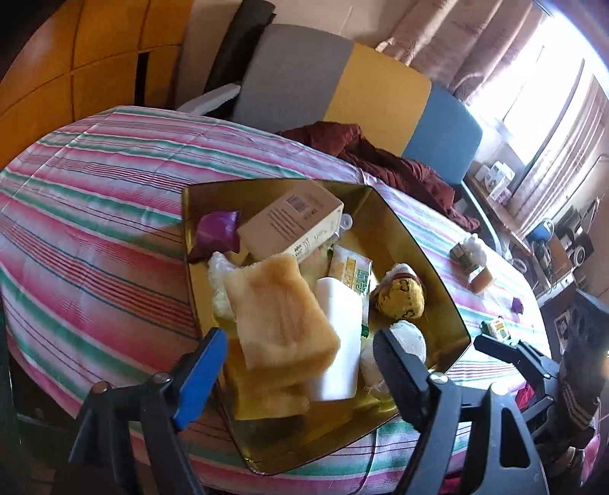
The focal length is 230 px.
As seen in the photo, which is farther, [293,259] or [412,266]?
[412,266]

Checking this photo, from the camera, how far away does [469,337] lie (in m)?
0.223

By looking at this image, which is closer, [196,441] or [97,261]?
[196,441]

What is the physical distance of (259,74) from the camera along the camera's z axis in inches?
28.38

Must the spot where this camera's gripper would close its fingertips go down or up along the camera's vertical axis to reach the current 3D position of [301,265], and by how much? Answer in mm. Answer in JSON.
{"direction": "up", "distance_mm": 36}

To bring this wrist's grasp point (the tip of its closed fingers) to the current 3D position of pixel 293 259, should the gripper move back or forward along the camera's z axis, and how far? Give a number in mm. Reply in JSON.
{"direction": "forward", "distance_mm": 26}

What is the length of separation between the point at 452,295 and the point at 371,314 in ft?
0.688

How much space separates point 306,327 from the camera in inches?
5.35

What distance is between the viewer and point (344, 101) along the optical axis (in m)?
0.774

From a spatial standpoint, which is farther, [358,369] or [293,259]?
[358,369]

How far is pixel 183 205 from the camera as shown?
213 millimetres

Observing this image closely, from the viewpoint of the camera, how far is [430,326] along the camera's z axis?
279 mm

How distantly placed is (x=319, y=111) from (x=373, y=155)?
41.1 cm

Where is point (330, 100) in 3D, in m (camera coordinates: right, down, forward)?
(0.126, -0.677, 0.780)

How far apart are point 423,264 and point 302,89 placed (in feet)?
2.862

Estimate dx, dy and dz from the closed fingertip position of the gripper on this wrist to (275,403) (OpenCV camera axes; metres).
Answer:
(-0.017, 0.066, 0.020)

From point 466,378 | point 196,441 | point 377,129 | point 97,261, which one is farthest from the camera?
point 377,129

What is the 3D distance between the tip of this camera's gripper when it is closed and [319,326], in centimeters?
1.4

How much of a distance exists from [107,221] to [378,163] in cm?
64.8

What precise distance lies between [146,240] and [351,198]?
0.294 meters

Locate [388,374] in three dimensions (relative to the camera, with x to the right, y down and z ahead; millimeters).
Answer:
(40, 49, 93)

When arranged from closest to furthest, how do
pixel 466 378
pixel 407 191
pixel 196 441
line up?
pixel 196 441
pixel 466 378
pixel 407 191

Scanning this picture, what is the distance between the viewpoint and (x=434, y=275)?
0.270 m

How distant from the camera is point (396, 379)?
8.4cm

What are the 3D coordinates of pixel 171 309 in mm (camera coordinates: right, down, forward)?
(-124, 42, 199)

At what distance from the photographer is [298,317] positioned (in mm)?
138

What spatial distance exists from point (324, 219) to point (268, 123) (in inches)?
34.22
